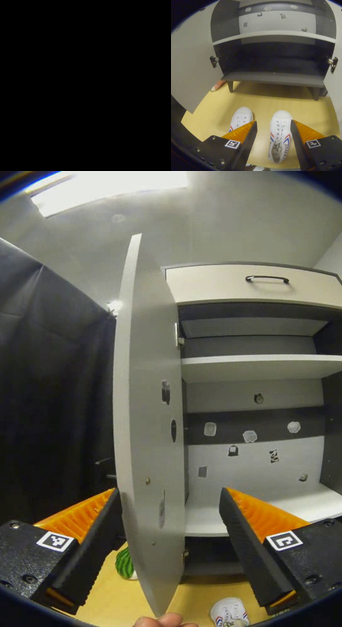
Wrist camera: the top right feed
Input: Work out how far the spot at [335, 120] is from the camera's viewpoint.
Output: 20.1 centimeters
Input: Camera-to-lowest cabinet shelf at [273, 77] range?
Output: 32.9 centimeters
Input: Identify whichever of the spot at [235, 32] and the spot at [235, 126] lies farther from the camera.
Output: The spot at [235, 32]
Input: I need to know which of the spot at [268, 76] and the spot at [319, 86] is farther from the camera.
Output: The spot at [268, 76]
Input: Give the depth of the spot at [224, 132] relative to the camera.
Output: 28.5 centimeters
